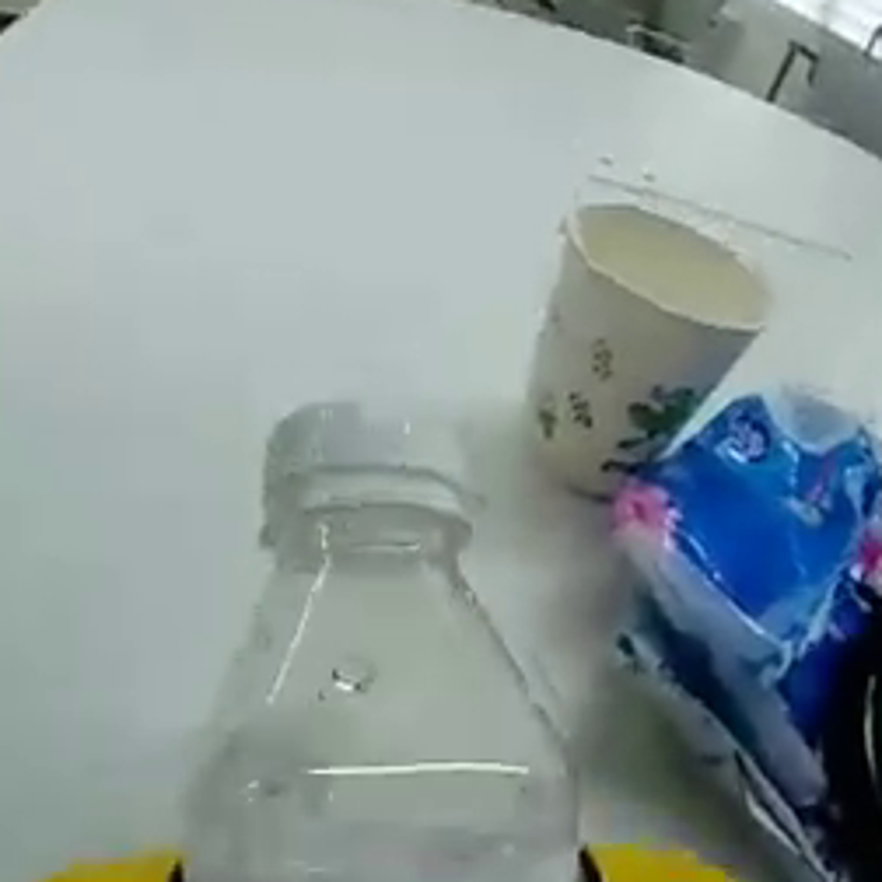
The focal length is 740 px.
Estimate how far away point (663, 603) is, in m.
0.18
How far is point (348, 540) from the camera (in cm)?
9.5
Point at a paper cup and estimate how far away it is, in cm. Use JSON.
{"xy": [652, 309], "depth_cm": 18.3}
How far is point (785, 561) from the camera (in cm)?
20.1
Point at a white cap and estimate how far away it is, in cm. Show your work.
Position in the image: (334, 456)
Endpoints: (365, 407), (365, 502)
Size in the image = 502 − 407 = 95 px
True size ≈ 1.3 cm
Distance = focal length × true size / size in the image = 740 × 1.3 / 95 = 10.1 cm
